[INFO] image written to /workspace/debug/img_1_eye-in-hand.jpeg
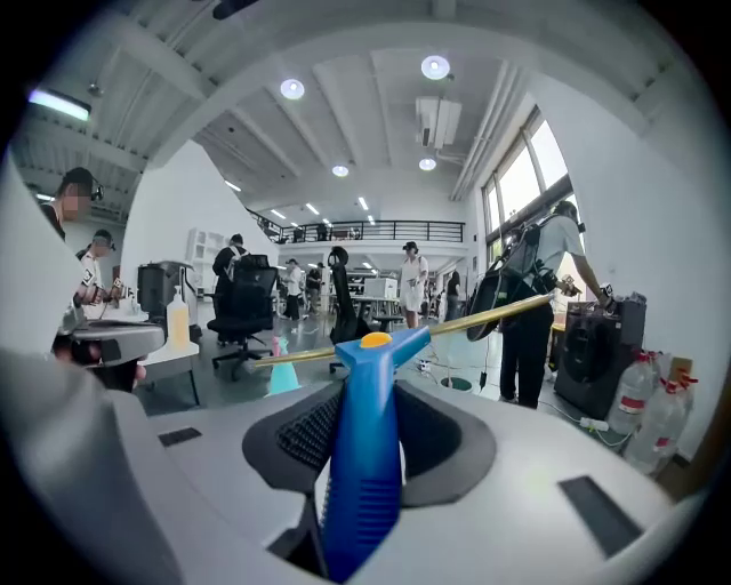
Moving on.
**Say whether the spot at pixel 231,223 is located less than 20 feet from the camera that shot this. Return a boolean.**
True

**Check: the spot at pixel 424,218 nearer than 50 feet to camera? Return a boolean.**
True

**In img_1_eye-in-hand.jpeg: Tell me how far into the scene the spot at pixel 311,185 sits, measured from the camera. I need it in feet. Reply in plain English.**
I'd say 21.5 feet.

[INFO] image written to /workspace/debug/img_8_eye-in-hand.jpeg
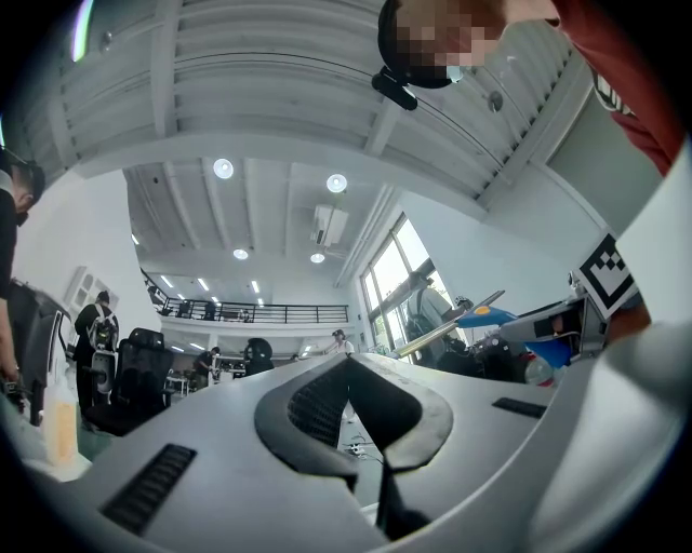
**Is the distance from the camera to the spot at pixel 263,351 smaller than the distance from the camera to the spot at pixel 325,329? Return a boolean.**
True

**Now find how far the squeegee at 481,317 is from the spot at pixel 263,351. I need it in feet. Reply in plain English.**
I'd say 4.0 feet.

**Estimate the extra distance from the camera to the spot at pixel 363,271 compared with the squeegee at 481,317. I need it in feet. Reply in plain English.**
That's about 21.9 feet.

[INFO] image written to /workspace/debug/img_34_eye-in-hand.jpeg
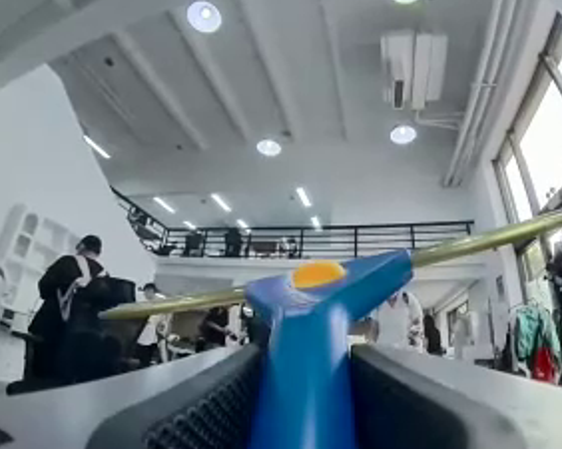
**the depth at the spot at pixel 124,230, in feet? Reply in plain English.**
Around 15.9 feet.

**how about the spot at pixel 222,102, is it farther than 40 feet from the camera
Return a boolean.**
False

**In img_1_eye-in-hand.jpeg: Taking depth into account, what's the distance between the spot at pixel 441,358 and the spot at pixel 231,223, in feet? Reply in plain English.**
approx 16.7 feet

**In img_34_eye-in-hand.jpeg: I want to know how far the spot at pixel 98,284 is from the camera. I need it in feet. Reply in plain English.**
Depth: 6.1 feet.

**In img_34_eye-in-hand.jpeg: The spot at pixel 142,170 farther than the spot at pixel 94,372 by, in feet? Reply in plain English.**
Close to 23.2 feet.

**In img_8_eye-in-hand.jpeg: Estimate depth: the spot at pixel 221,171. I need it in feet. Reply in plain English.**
Around 10.0 feet.

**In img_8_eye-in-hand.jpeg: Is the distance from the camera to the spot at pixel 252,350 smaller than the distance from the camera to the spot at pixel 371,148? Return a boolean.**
True

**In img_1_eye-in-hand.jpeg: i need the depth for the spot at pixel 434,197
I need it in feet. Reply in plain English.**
About 19.4 feet from the camera.

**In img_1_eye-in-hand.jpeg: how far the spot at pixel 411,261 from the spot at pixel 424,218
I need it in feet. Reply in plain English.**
Approximately 14.6 feet.

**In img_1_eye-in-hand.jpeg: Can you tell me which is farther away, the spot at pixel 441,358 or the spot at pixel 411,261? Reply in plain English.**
The spot at pixel 411,261 is more distant.

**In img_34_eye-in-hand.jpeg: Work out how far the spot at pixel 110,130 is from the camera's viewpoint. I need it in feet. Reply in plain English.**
Close to 25.0 feet.

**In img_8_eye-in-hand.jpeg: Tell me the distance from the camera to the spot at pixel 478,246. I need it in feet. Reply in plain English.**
The spot at pixel 478,246 sits about 7.2 feet away.

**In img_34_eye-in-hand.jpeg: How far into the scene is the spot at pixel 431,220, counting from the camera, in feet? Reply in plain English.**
It's about 20.8 feet away.

